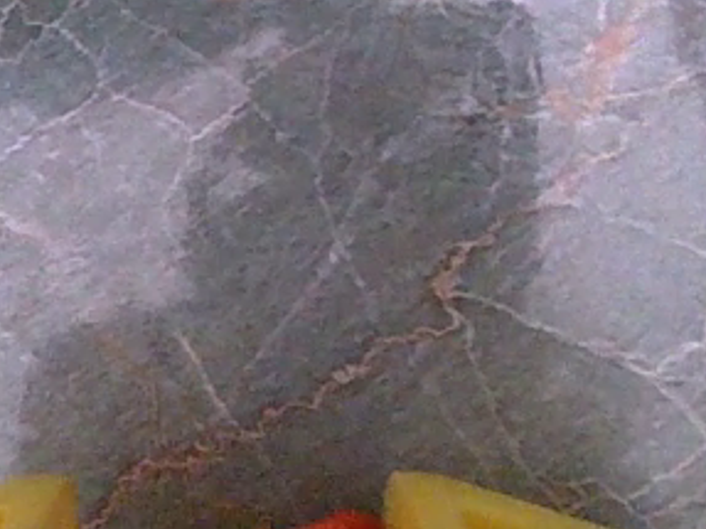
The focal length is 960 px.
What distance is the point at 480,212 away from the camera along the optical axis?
0.311 ft

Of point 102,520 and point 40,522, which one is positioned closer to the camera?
point 40,522

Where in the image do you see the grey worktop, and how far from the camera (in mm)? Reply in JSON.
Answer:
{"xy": [168, 67], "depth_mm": 93}

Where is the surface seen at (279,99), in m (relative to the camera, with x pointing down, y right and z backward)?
(-0.016, -0.007, -0.093)

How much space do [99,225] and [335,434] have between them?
3.2 cm

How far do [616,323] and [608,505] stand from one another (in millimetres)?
18

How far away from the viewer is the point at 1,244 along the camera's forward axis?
9.6 centimetres

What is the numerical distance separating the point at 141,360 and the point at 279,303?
15mm

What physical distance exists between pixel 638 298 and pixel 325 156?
0.106 feet

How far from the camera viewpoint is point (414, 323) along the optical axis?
0.097m

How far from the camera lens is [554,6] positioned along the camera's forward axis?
0.300 ft

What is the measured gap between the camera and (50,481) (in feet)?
0.285

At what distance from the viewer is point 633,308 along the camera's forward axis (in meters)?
0.096

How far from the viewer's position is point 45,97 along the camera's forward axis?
9.4cm

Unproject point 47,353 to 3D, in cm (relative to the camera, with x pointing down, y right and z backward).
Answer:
(0.9, -3.2, -9.8)

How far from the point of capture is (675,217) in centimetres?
9.4
